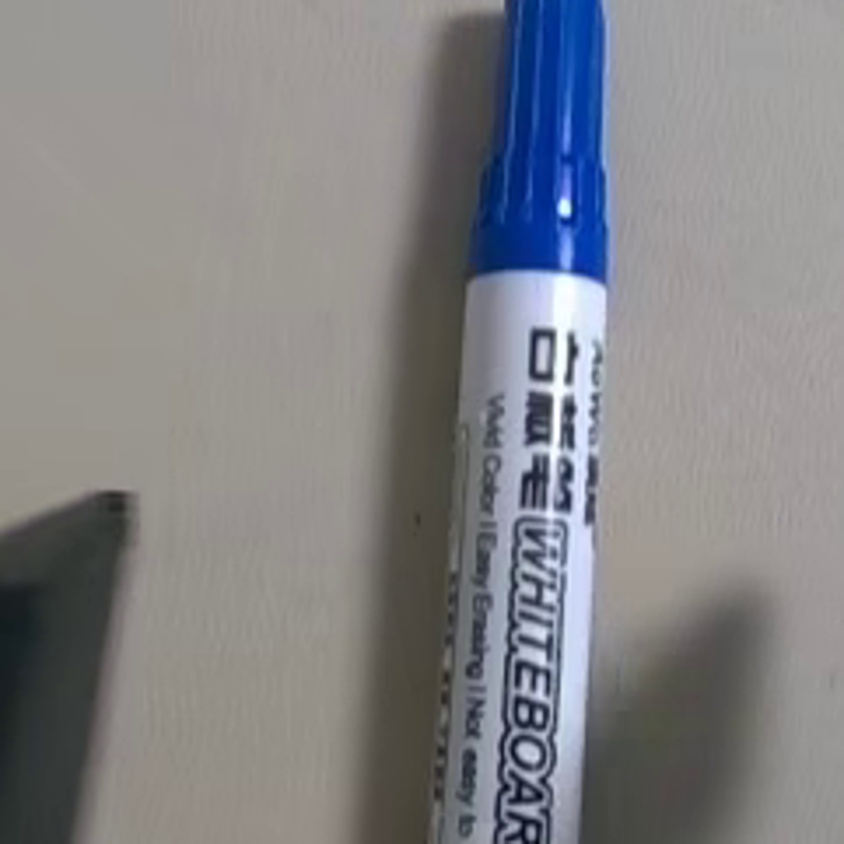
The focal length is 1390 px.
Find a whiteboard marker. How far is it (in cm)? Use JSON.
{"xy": [520, 541], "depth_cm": 13.1}
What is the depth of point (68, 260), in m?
0.141
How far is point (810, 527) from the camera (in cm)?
14.5
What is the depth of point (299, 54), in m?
0.144
